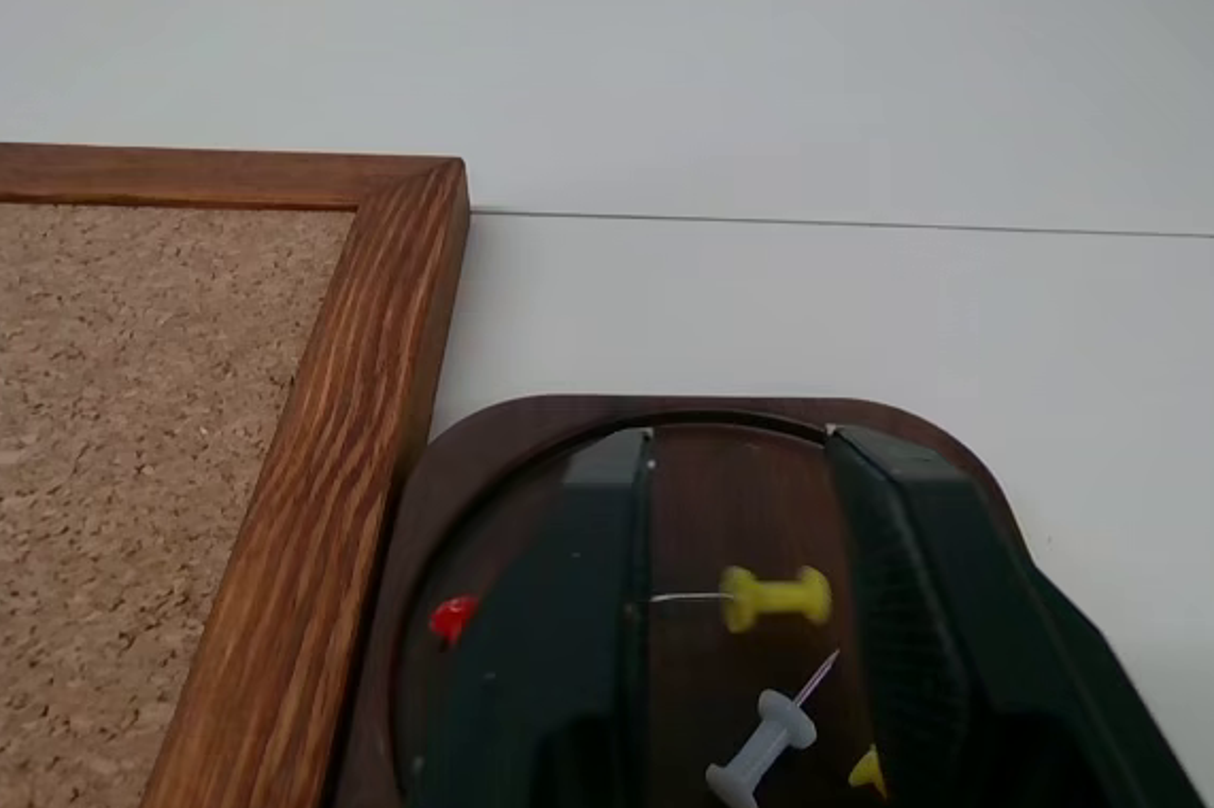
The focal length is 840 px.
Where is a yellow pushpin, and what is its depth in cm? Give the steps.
Location: (772, 600)
Edges: (721, 599), (830, 599)
Size in the image = 830 − 721 = 109 px
Real size ≈ 1.5 cm
Distance from the camera = focal length × real size ÷ size in the image = 840 × 1.5 ÷ 109 = 11.6 cm
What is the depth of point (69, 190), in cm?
16.6
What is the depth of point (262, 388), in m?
0.13
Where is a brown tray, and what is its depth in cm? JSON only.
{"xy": [687, 419], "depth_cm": 13.9}
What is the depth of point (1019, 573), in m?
0.07
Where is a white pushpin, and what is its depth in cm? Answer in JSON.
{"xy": [762, 747], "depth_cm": 10.0}
